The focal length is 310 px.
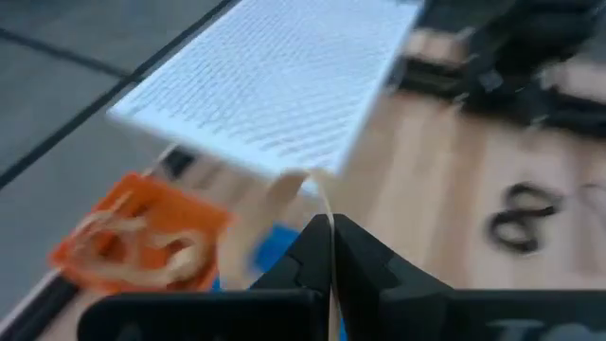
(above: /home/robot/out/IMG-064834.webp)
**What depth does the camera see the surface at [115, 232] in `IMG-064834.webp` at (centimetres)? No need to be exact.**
~33 centimeters

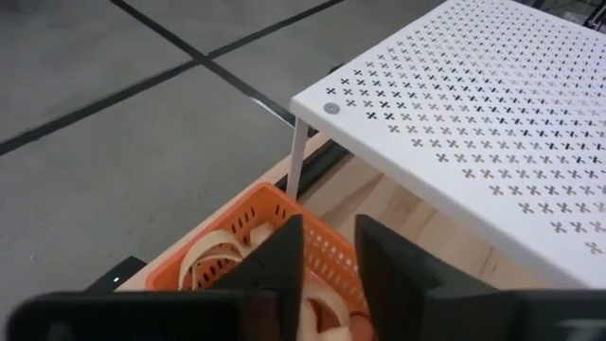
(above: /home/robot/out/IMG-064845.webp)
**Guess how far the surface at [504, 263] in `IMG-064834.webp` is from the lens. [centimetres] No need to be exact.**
~33 centimeters

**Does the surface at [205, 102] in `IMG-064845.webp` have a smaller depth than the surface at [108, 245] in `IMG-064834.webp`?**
no

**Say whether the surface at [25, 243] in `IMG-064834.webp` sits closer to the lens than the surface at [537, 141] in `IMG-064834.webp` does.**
no

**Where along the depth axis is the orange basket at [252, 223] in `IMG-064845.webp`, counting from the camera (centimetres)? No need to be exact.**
~25 centimeters

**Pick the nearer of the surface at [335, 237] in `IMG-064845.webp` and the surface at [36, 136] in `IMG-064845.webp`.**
the surface at [335, 237] in `IMG-064845.webp`

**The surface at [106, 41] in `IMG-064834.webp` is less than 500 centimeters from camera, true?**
yes

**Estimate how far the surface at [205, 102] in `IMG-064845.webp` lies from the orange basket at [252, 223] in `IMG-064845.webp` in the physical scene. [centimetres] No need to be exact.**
~160 centimeters

